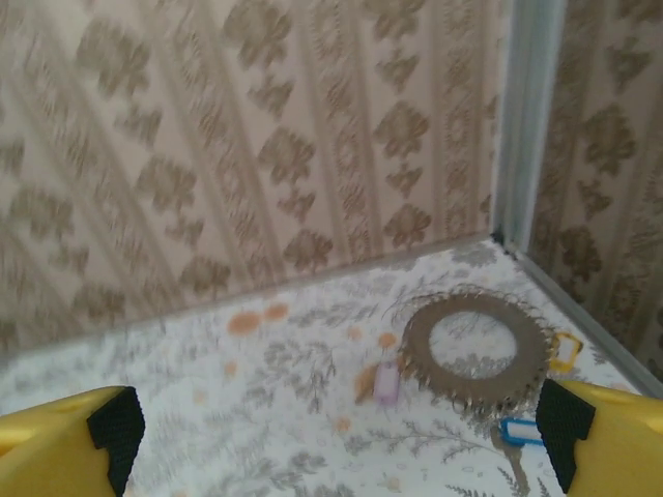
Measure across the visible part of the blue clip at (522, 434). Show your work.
True span ≈ 2.1 cm
Endpoints: (522, 418), (522, 445)
Span in pixels = 445 − 418 = 27 px
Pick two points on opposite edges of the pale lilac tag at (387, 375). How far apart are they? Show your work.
True span ≈ 4.5 cm
Endpoints: (384, 404), (389, 360)
Span in pixels = √((389 − 384)² + (404 − 360)²) = 44 px
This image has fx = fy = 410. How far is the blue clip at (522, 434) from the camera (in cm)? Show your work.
Depth = focal length × true span / span in pixels = 410 × 2.1 / 27 = 31.9 cm
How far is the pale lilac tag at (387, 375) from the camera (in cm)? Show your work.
Depth = focal length × true span / span in pixels = 410 × 4.5 / 44 = 41.9 cm
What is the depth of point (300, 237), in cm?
53.8
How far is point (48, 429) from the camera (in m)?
0.072
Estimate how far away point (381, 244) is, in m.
0.572
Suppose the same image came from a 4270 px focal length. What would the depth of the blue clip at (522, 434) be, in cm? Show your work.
Depth = focal length × true span / span in pixels = 4270 × 2.1 / 27 = 332.1 cm
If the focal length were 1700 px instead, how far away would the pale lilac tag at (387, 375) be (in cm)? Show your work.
Depth = focal length × true span / span in pixels = 1700 × 4.5 / 44 = 173.9 cm
